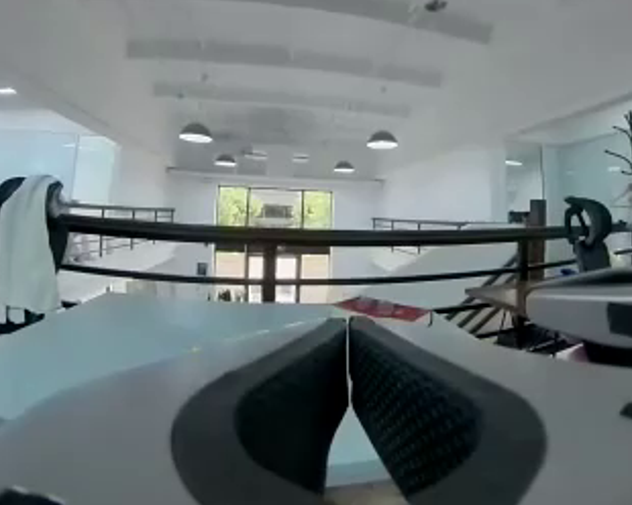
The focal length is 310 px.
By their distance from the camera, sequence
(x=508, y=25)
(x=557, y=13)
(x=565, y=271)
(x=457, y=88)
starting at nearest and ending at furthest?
(x=565, y=271) < (x=557, y=13) < (x=508, y=25) < (x=457, y=88)

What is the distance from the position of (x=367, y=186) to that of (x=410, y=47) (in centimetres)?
338.2

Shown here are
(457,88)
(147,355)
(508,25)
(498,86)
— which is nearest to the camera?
(147,355)

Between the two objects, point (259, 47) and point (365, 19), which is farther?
point (259, 47)

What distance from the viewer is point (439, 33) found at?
327.4cm

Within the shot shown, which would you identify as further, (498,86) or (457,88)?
(457,88)

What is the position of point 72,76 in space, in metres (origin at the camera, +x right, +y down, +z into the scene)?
(-3.295, -2.082, 3.063)

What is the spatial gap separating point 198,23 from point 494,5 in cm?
420.5

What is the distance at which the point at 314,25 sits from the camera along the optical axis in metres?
3.599

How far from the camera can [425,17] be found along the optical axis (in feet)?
10.289

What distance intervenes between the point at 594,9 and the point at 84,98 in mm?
6756

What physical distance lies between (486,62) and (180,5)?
4.834 m

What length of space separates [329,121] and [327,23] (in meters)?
2.833

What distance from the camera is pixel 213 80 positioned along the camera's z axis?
5.115m

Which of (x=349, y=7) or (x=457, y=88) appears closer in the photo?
(x=349, y=7)

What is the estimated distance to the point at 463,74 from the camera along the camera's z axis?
4.424 meters

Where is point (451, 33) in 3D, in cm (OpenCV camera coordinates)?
(187.2, -297.9, 326.9)

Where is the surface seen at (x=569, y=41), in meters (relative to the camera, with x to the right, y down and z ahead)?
(3.157, -2.455, 2.435)

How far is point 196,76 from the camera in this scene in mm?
4918

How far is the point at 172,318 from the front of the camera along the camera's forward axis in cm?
95.4

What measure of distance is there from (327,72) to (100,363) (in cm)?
519.8

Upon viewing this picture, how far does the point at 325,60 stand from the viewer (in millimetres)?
4498

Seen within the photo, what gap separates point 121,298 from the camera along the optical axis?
1.087 meters
